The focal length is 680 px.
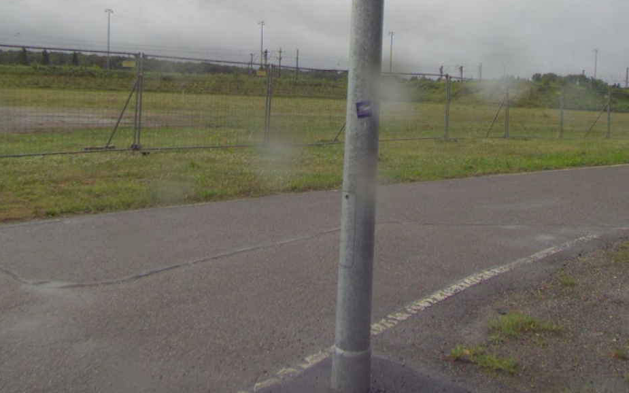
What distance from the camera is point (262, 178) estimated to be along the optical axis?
9.62 meters

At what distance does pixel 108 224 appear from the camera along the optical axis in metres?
6.45

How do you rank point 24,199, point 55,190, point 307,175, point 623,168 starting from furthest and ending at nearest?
point 623,168
point 307,175
point 55,190
point 24,199

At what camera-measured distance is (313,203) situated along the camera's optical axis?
26.5 ft

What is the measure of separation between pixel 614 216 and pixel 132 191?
6077mm

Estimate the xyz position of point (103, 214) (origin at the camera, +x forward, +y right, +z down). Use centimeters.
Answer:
(696, -218, 17)

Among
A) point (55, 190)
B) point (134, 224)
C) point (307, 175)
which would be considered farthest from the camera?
point (307, 175)

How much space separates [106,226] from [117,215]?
1.81 ft

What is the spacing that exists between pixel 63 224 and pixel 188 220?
1.18 m

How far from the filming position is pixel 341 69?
1714 cm

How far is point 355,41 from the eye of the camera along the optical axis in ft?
10.4

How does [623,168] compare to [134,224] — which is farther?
[623,168]

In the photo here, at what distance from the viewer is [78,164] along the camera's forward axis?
10589 mm

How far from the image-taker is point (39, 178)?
29.7 feet

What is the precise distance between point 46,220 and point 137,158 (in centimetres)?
553

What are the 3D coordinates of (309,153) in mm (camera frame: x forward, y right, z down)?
(14005, -119, -865)

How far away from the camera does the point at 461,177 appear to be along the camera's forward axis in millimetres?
11418

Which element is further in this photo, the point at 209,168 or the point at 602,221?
the point at 209,168

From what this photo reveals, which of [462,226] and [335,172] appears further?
[335,172]

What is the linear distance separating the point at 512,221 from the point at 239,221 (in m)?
3.32

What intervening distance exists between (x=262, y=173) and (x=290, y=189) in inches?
50.8

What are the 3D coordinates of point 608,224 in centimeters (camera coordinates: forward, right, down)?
(829, 352, 31)

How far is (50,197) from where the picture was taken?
739cm
